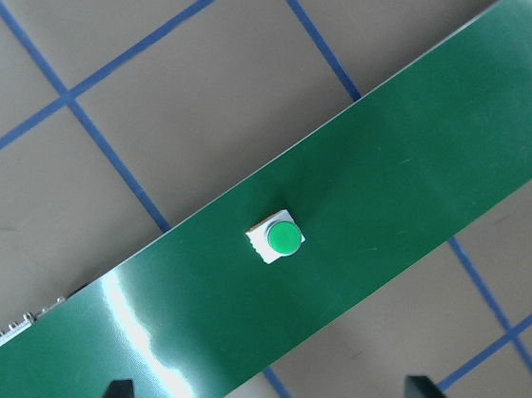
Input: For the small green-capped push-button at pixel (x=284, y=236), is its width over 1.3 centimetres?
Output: Yes
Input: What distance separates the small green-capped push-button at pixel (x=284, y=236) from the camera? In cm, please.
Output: It's roughly 35.5 centimetres from the lens.
